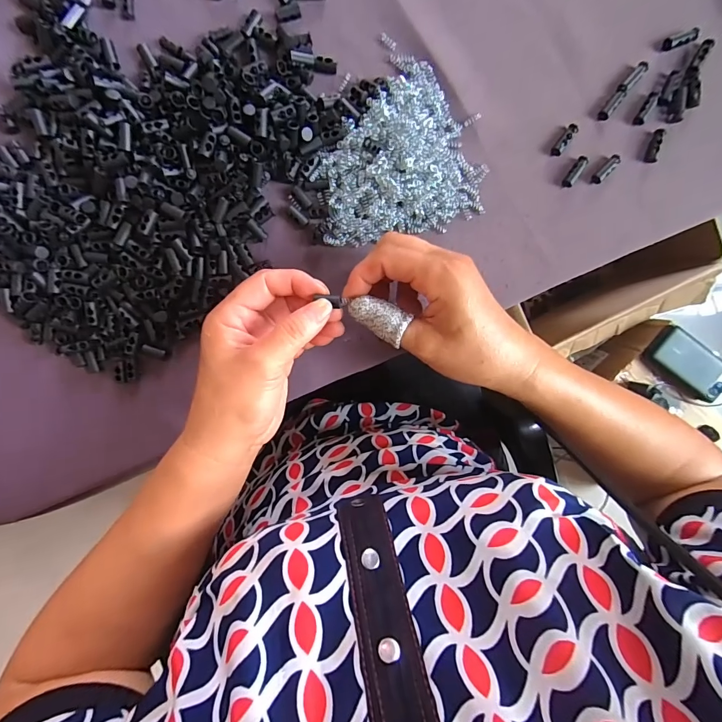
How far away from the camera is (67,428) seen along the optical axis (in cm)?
31.5

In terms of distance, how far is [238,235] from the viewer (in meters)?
0.30

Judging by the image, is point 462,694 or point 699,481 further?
point 699,481

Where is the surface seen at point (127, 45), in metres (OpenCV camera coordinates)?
(-0.175, -0.236, 0.286)

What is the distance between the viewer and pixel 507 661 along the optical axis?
17.9cm

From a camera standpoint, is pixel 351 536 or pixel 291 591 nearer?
pixel 291 591

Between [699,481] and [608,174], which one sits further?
[608,174]

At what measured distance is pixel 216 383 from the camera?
229mm

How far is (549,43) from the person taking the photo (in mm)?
304

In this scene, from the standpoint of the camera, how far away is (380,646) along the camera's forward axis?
18.5 cm

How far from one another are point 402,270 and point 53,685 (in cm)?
33.1

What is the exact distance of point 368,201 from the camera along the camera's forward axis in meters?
0.30

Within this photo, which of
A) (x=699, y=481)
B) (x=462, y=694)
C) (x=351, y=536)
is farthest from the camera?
(x=699, y=481)

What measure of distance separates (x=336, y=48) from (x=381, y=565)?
36.4 centimetres

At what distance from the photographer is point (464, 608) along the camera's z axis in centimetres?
19.9

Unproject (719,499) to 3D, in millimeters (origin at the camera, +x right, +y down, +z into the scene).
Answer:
(240, 93, 256)

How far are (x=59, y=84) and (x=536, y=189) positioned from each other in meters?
0.37

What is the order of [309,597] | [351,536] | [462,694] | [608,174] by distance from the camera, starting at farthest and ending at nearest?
[608,174] > [351,536] > [309,597] > [462,694]

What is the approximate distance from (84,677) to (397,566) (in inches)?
8.20

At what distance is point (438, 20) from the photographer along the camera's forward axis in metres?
0.29

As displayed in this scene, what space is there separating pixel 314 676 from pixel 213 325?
19.5cm

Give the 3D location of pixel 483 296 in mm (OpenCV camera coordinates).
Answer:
(76, -40, 237)

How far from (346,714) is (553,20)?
471mm
